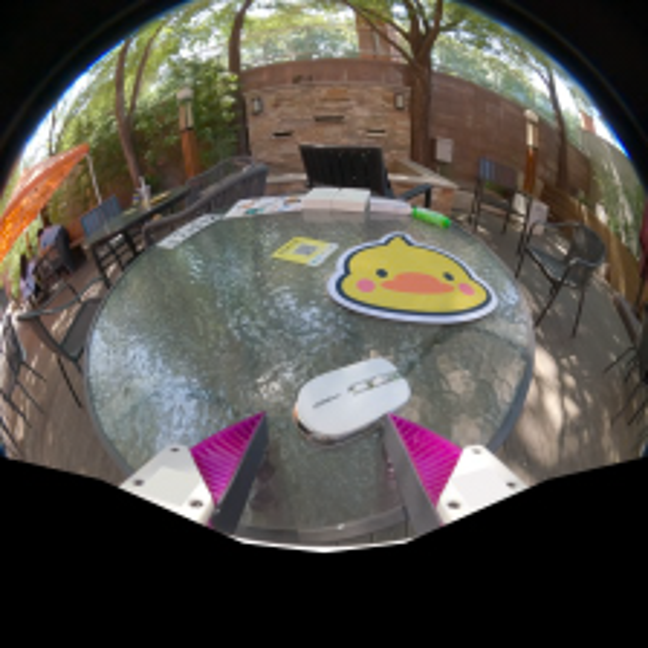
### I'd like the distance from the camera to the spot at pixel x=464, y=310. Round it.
0.29 m

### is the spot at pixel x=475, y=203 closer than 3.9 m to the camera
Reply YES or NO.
YES

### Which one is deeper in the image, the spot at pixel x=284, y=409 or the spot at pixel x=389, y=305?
the spot at pixel x=389, y=305

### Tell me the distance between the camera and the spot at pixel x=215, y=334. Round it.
0.28 m

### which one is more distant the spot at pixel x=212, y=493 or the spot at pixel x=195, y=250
the spot at pixel x=195, y=250

